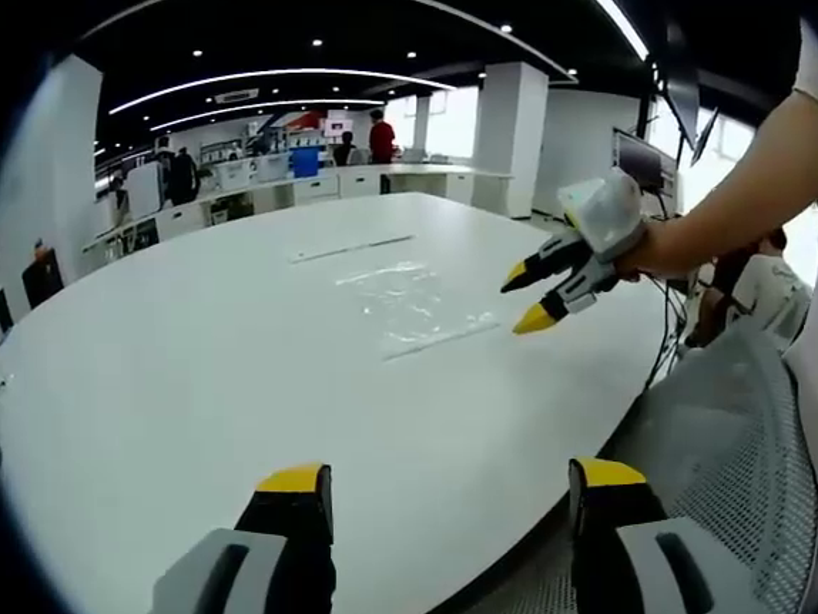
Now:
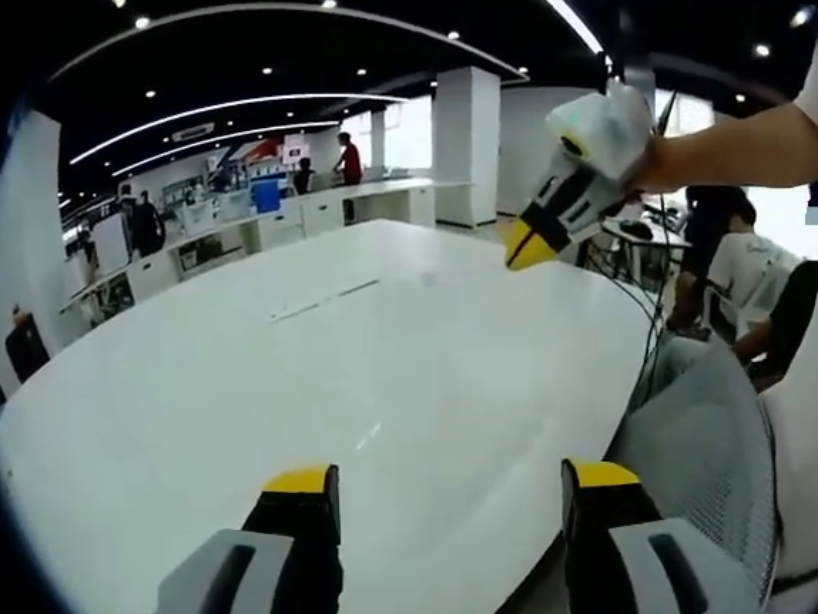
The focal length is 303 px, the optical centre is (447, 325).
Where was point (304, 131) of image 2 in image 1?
[348, 108]
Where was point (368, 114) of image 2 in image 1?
[414, 98]
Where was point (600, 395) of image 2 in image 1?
[618, 367]
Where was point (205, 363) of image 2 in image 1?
[223, 292]
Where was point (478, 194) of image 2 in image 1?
[515, 189]
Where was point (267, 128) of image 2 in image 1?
[311, 100]
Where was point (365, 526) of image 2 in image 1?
[354, 453]
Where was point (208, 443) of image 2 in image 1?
[209, 359]
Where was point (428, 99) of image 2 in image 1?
[475, 89]
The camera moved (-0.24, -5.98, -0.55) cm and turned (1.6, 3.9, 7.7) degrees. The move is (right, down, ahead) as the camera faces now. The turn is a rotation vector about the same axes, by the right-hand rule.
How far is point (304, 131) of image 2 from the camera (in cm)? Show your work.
Same point in image 1: (348, 108)
Lens distortion: too large to triangulate
Depth ≈ 557.9 cm
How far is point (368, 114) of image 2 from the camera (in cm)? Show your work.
Same point in image 1: (414, 98)
Lens distortion: too large to triangulate
Depth ≈ 560.0 cm
